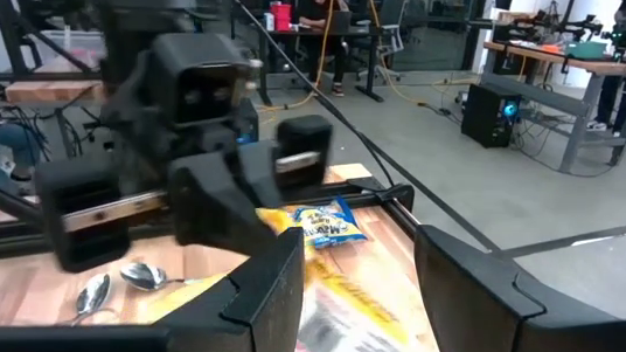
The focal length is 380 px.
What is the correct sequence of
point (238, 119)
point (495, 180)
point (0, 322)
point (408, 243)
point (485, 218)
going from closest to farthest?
point (238, 119), point (0, 322), point (408, 243), point (485, 218), point (495, 180)

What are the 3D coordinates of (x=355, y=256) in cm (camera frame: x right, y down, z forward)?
(6.5, 12.1, 56.9)

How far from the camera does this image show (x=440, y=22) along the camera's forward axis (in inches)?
200.67

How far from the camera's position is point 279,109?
3.873 m

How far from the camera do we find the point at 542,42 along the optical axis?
3.133m

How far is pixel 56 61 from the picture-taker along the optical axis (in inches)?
59.72

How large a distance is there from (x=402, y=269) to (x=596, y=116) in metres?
3.256

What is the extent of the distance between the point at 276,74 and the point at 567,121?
3.102 m

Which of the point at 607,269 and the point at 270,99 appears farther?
the point at 270,99

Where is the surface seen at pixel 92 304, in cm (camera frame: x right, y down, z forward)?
(-26.1, 15.3, 46.1)

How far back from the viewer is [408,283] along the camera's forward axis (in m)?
0.519

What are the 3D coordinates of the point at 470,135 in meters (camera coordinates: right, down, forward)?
(1.468, -0.382, 3.481)

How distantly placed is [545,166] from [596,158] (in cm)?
61.1

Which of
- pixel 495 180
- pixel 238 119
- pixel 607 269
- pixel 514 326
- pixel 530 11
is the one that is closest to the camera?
pixel 514 326

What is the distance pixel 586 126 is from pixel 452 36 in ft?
9.515

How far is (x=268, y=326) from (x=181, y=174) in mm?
161

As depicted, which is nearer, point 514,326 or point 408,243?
point 514,326

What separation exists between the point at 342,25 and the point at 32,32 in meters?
2.908

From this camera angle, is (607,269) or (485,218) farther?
(485,218)

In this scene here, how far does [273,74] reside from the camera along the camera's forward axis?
4623 millimetres

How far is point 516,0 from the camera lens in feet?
11.197

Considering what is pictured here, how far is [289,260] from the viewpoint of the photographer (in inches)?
3.25

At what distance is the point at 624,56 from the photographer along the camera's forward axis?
2.639 metres
